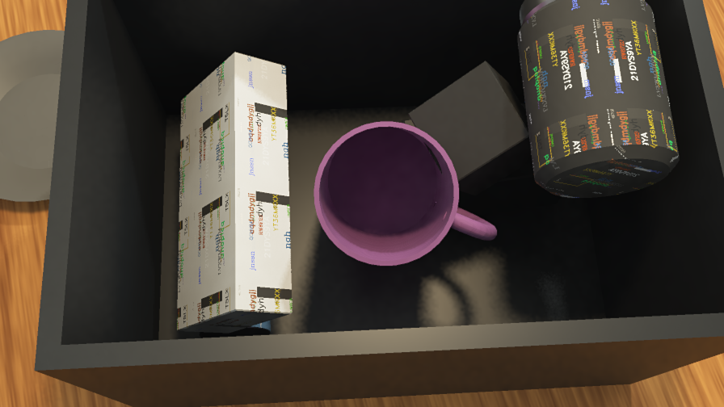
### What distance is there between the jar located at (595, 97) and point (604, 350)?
I get 141 mm.

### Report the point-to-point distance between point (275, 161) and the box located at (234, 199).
It comes to 43 mm.

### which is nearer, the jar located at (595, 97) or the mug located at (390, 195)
The jar is closer to the camera.

